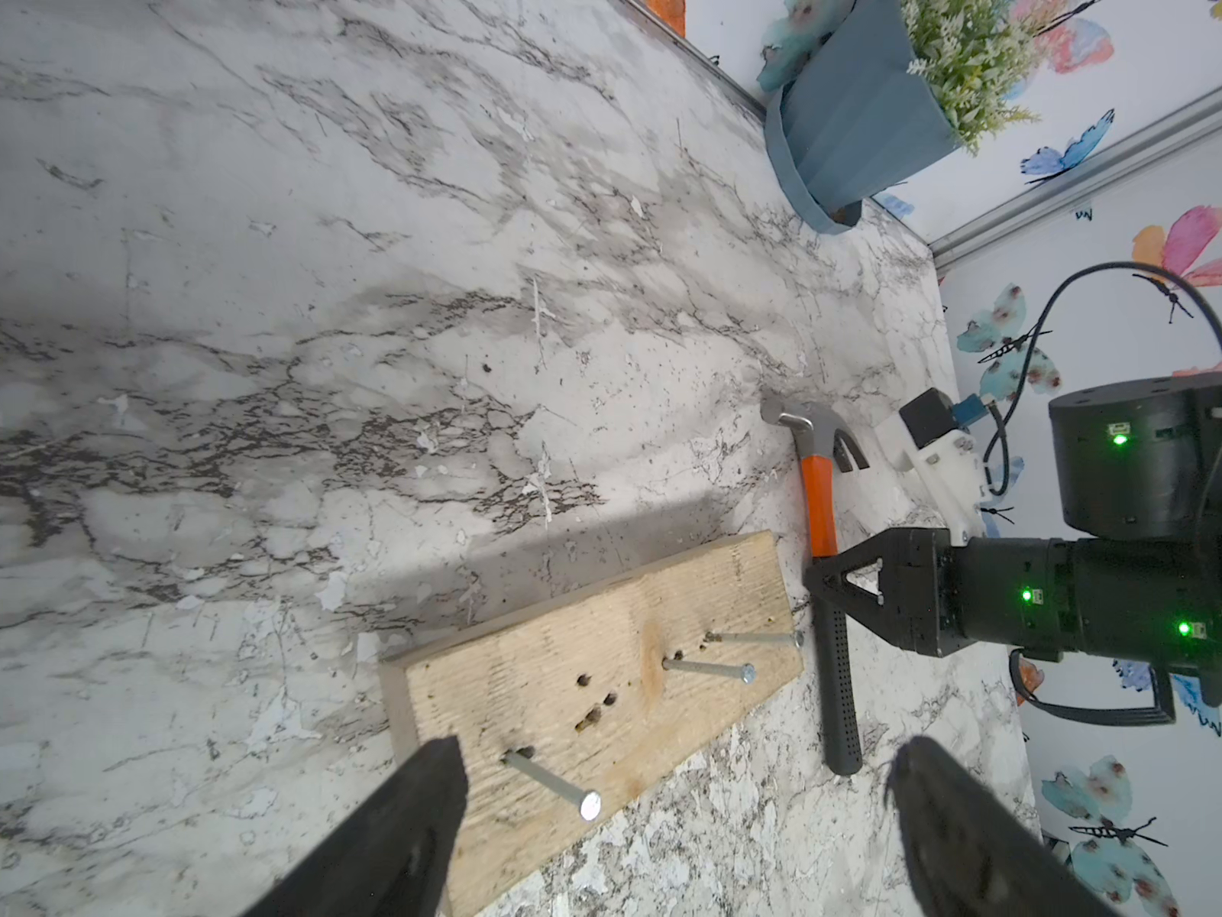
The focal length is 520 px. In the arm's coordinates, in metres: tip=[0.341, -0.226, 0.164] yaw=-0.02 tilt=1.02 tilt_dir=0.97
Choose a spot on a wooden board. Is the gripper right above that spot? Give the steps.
Wooden board: pixel (492, 685)
Spot straight below the gripper: (449, 708)
Offset right in the image ≈ 0.014 m
Offset up in the image ≈ 0.006 m
Image right, in the arm's axes = (cos(yaw), sin(yaw)) = (cos(-0.02), sin(-0.02)) = (1.000, -0.020)
Image up, in the arm's axes = (-sin(yaw), cos(yaw)) = (0.020, 1.000)
Move = offset right × image right + offset up × image up = 0.014 × (1.000, -0.020) + 0.006 × (0.020, 1.000) = (0.014, 0.006) m
Target = tip + move = (0.341, -0.226) + (0.014, 0.006) = (0.355, -0.220) m
Length of the move = √(0.014² + 0.006²) = 0.015 m
Lined up (within 0.02 m)? 0.015 < 0.02, so yes
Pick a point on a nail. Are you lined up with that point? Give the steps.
Nail: pixel (583, 797)
Spot straight below the gripper: (449, 708)
Offset right in the image ≈ 0.023 m
Offset up in the image ≈ -0.021 m
Image right, in the arm's axes = (cos(yaw), sin(yaw)) = (cos(-0.02), sin(-0.02)) = (1.000, -0.020)
Image up, in the arm's axes = (-sin(yaw), cos(yaw)) = (0.020, 1.000)
Move = offset right × image right + offset up × image up = 0.023 × (1.000, -0.020) + (-0.021) × (0.020, 1.000) = (0.023, -0.021) m
Target = tip + move = (0.341, -0.226) + (0.023, -0.021) = (0.364, -0.247) m
Length of the move = √(0.023² + (-0.021)²) = 0.031 m
Lined up (within 0.02 m)? 0.031 ≥ 0.02, so no
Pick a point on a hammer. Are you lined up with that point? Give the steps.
Hammer: pixel (823, 437)
Spot straight below the gripper: (449, 708)
Offset right in the image ≈ 0.279 m
Offset up in the image ≈ 0.169 m
Image right, in the arm's axes = (cos(yaw), sin(yaw)) = (cos(-0.02), sin(-0.02)) = (1.000, -0.020)
Image up, in the arm's axes = (-sin(yaw), cos(yaw)) = (0.020, 1.000)
Move = offset right × image right + offset up × image up = 0.279 × (1.000, -0.020) + 0.169 × (0.020, 1.000) = (0.282, 0.163) m
Target = tip + move = (0.341, -0.226) + (0.282, 0.163) = (0.623, -0.063) m
Length of the move = √(0.282² + 0.163²) = 0.326 m
Lined up (within 0.02 m)? 0.326 ≥ 0.02, so no
